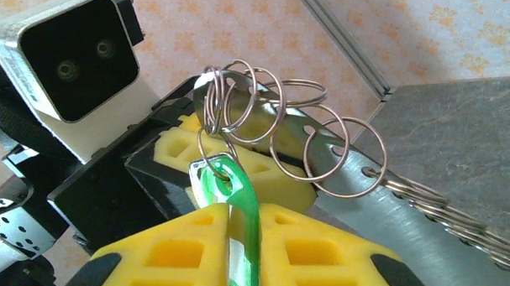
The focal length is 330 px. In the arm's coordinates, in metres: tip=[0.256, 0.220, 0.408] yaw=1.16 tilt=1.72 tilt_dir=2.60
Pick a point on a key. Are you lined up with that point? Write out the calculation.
Key: at (242, 206)
Going straight down, the gripper lands at: (245, 217)
Error right in the picture ≈ 0.004 m
Error up in the picture ≈ -0.005 m (measured parallel to the ground, though from here the point appears above the landing spot)
Picture right, in the arm's axes = (cos(yaw), sin(yaw)) = (cos(1.16), sin(1.16)) = (0.399, 0.917)
Picture up, in the arm's axes = (-sin(yaw), cos(yaw)) = (-0.917, 0.399)
Move = error right · picture right + error up · picture up = 0.004 · (0.399, 0.917) + (-0.005) · (-0.917, 0.399) = (0.006, 0.002) m
New position = tip + move = (0.256, 0.220) + (0.006, 0.002) = (0.262, 0.222) m
Distance to move = √(0.006² + 0.002²) = 0.006 m
Lined up (within 0.02 m)? 0.006 < 0.02, so yes
